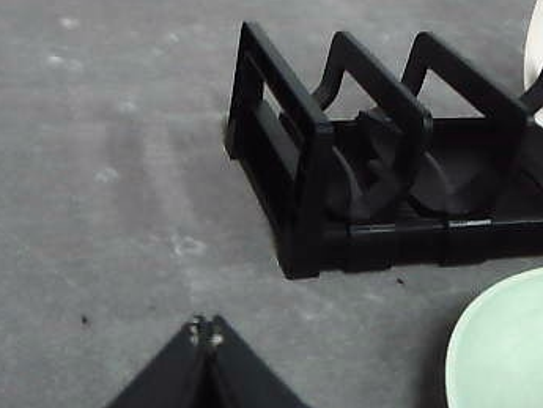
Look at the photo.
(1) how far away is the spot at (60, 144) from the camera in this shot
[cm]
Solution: 39.3
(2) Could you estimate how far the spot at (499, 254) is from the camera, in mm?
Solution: 366
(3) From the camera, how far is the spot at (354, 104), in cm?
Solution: 49.3
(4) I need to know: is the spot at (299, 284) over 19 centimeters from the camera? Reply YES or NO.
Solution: YES
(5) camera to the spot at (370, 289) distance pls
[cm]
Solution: 33.2
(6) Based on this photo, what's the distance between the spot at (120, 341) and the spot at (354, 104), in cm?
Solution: 27.2
